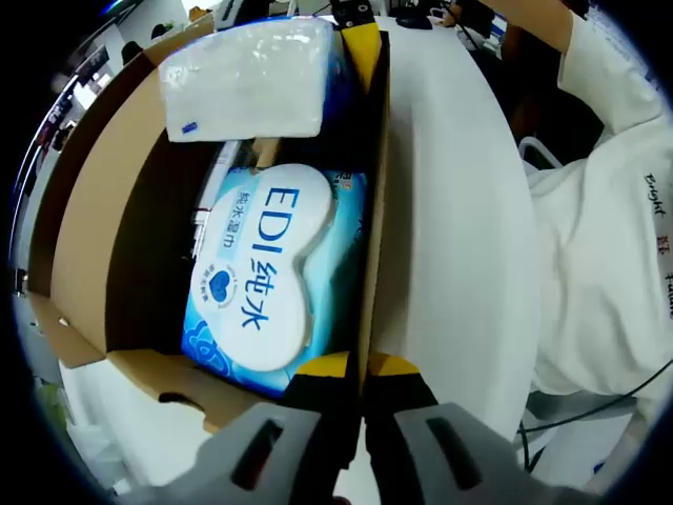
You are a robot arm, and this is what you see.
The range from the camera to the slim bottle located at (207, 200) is 0.150 meters.
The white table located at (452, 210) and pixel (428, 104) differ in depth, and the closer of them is the white table located at (452, 210).
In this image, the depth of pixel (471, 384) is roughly 0.143 meters.
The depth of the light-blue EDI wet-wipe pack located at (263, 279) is 0.105 meters.
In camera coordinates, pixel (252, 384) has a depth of 0.102 meters.
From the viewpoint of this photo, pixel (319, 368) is 0.087 meters away.
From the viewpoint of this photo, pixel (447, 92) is 0.217 meters away.
